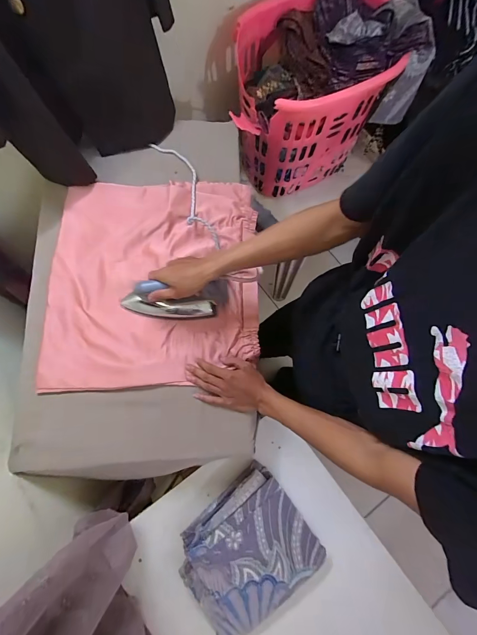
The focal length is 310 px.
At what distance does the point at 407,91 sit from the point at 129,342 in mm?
964

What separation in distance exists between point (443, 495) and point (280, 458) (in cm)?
41.4

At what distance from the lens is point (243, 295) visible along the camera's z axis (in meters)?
0.66

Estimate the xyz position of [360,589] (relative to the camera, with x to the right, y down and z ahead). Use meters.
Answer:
(0.404, 0.903, 1.033)

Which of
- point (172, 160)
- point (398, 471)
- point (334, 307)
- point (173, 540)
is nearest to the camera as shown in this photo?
point (398, 471)

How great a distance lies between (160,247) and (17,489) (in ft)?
1.74

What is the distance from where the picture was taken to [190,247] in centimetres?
68.4

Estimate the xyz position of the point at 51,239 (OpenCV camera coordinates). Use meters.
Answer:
(-0.425, -0.177, 0.710)

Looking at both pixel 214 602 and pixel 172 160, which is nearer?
pixel 214 602

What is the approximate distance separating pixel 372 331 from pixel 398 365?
5.6 centimetres

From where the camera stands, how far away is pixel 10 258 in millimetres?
882

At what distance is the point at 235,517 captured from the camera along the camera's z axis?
0.66 metres

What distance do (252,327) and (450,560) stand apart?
44.2cm

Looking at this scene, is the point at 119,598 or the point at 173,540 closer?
the point at 119,598

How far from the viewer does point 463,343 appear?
26.0 cm

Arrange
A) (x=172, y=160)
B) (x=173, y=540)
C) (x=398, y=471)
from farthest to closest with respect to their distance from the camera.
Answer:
(x=172, y=160) → (x=173, y=540) → (x=398, y=471)

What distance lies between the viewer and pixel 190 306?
0.66 meters

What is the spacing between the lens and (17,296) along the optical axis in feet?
3.18

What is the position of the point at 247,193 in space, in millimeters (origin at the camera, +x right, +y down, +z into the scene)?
(22, -290, 725)

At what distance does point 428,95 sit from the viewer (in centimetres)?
96.3

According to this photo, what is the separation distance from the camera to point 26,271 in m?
0.92

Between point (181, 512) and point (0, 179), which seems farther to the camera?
point (0, 179)

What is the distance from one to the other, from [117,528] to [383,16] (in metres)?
1.34
